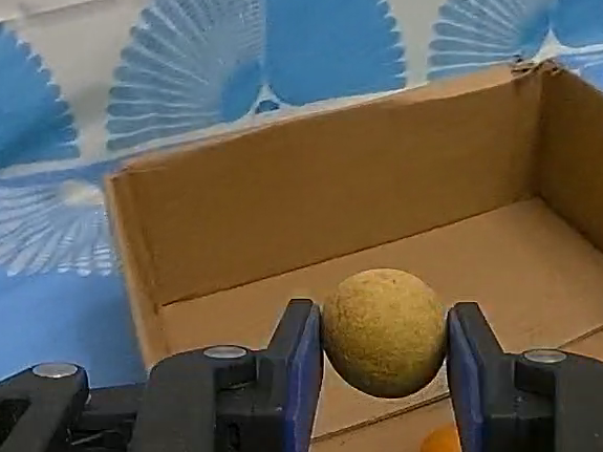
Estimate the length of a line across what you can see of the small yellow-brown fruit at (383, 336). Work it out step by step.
Real span ~ 2.4 cm
Edges: (383, 268), (383, 396)
Span in pixels = 396 - 268 = 128 px
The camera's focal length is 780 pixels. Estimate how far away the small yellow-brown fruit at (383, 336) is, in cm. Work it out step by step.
Depth = focal length * real span / span in pixels = 780 * 2.4 / 128 = 14.6 cm
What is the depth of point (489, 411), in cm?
10.0
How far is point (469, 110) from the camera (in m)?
0.478
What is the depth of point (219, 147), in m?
0.422
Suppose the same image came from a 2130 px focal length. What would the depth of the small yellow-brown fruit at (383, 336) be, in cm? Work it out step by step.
Depth = focal length * real span / span in pixels = 2130 * 2.4 / 128 = 39.9 cm
